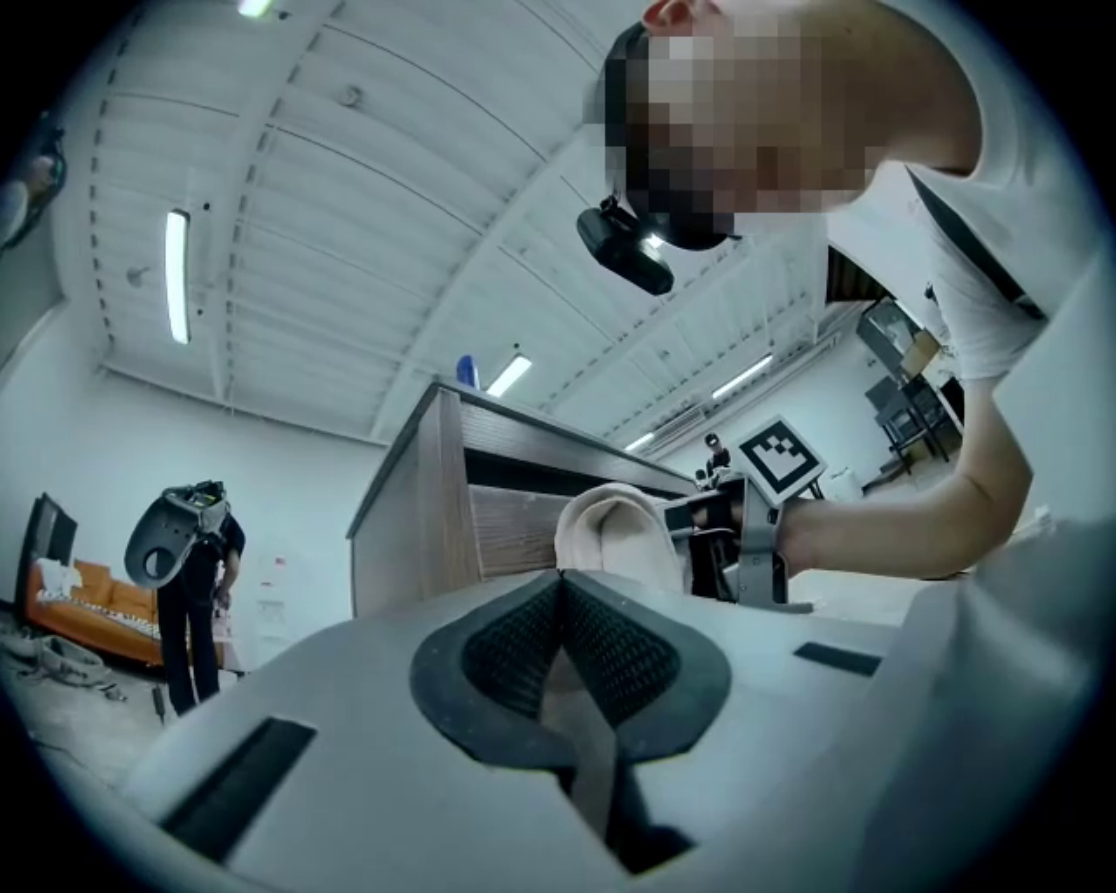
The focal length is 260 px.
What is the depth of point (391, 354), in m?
2.400
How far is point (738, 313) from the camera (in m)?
3.123
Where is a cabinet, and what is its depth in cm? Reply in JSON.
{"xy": [417, 506], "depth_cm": 20.0}
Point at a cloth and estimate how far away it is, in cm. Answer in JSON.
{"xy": [614, 531], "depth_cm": 20.4}
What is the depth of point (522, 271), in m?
2.121
